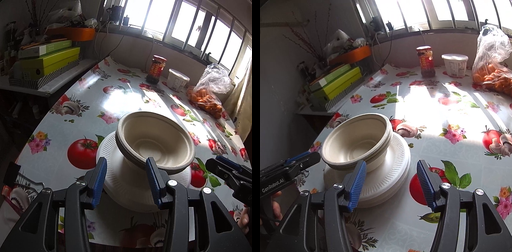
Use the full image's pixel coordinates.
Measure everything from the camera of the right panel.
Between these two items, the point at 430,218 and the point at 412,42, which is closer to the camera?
the point at 430,218

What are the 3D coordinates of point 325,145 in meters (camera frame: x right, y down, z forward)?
(-0.112, 0.034, 0.198)

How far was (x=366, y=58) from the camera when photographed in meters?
0.713

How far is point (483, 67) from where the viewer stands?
0.283 metres

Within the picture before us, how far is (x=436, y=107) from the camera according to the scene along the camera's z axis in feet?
0.982

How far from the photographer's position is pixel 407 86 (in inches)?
17.71

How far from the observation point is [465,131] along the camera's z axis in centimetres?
21.2

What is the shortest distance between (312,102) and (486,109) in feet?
2.750

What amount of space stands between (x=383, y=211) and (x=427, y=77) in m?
0.506

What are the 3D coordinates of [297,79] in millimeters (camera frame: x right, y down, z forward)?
(-842, -450, 831)

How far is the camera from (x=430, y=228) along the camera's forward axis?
0.111 meters

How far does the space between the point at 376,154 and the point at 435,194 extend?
0.336ft

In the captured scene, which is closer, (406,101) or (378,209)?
(378,209)

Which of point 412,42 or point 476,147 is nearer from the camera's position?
point 476,147

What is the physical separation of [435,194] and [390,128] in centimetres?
12.6

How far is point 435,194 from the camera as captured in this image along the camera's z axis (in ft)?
0.216

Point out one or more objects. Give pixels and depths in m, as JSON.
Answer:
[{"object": "bowls", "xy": [356, 143], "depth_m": 0.244}]

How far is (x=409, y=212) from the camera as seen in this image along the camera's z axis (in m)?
0.141
